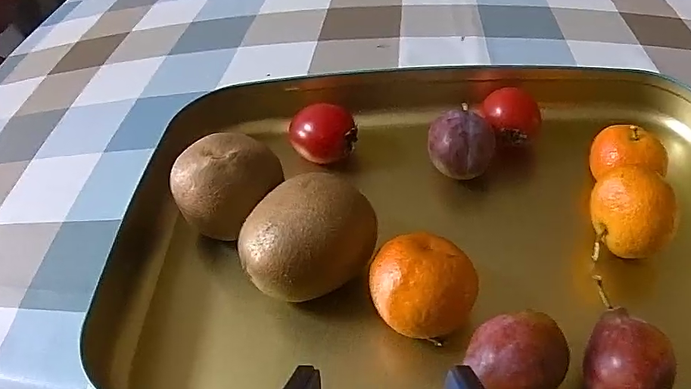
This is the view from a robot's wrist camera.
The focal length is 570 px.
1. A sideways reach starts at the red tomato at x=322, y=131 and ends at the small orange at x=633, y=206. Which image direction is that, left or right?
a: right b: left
a
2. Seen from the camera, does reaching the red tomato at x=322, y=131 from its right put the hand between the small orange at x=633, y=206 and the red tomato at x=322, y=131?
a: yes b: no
a
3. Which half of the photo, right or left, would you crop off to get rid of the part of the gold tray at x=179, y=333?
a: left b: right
a
